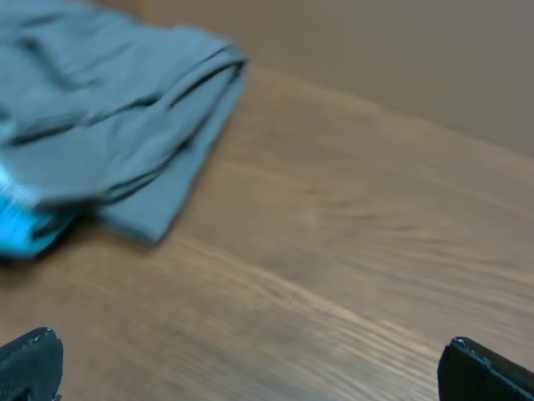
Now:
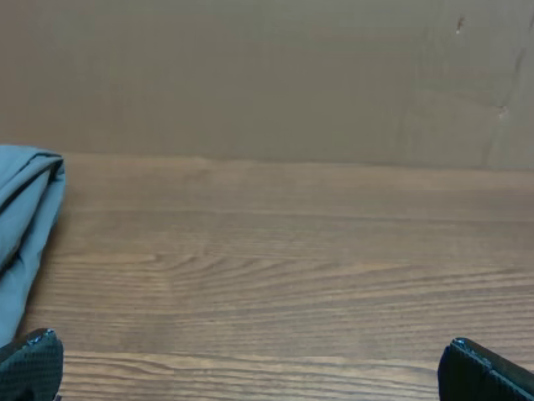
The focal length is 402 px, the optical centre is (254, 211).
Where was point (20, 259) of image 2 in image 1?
[192, 146]
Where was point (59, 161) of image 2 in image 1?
[244, 60]
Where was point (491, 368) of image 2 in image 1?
on the gripper
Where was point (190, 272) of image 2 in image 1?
[341, 215]
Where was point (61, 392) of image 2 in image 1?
[203, 286]
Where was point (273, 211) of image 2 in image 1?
[437, 182]
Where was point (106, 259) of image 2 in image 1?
[260, 174]
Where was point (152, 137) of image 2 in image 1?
[324, 65]
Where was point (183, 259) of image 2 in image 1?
[335, 200]
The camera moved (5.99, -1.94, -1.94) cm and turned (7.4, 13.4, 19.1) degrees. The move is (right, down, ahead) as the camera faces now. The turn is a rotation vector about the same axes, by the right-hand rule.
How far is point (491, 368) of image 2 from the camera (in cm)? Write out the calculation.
Same point in image 1: it moves with the camera, so can't triangulate
Depth: about 7.7 cm
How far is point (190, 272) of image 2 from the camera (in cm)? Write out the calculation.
Same point in image 1: (341, 215)
Lens distortion: small
Corrected for the turn = (341, 215) rotated by (-7.4, -13.4, -19.1) degrees = (253, 253)
Shift in x = 253 - 190 = 63 px
Pixels from centre = 253 - 254 = -1 px
Depth = (focal length * move right - pixels from centre * move ahead) / shift = (402 * 5.99 - (-1) * (-1.94)) / 63 = (2407.98 - 1.94) / 63 = 2406.04 / 63 = 38.2 cm
